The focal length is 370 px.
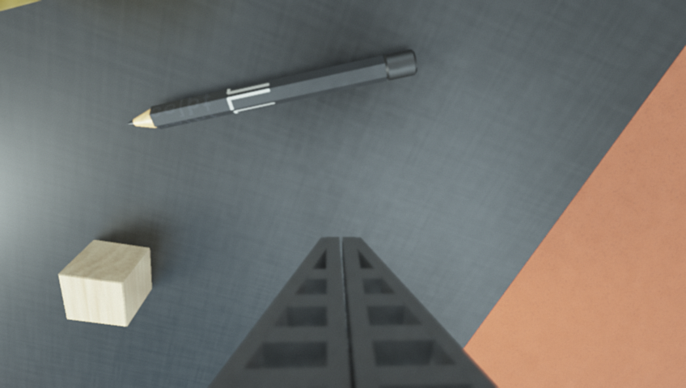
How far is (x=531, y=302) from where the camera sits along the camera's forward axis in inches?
48.23

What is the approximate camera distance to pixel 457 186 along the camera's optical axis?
17.7 centimetres

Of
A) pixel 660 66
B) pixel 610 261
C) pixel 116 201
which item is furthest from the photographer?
pixel 610 261

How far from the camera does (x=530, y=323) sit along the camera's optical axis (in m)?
1.269

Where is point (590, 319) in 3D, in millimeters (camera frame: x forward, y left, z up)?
(1263, -843, -428)

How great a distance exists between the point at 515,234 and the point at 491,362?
1386mm

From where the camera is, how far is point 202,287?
0.668ft

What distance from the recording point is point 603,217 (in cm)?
107.7

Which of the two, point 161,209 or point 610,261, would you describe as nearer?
point 161,209

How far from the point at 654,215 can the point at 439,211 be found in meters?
1.239

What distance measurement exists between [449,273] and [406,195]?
55mm

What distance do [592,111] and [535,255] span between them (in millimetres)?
1110

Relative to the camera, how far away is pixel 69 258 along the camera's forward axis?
194 mm

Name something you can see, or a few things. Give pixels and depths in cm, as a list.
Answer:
- block (106, 283): 16.7 cm
- pencil (280, 90): 14.7 cm

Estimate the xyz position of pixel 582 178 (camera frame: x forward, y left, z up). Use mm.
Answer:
(176, -113, 7)

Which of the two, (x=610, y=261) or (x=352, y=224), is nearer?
(x=352, y=224)

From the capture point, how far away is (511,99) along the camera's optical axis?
15.8 cm

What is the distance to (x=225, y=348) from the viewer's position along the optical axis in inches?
8.88
